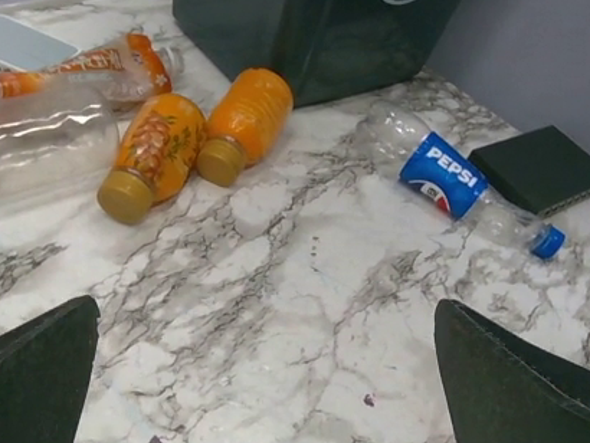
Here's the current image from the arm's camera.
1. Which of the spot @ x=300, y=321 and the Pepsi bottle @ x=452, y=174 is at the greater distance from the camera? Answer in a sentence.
Between the spot @ x=300, y=321 and the Pepsi bottle @ x=452, y=174, the more distant from the lens is the Pepsi bottle.
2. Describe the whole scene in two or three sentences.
Several bottles lie on their sides on a white surface with grey marble-like veining, including two orange ones with gold-coloured caps on the left and a clear one with a blue label on the right. A large dark container stands at the back, and a flat dark object sits at the right edge. Two dark gripper fingers reach in from the lower corners.
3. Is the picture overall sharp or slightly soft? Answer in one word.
Soft
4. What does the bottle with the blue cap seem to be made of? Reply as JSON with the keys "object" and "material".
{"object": "bottle with the blue cap", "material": "clear plastic"}
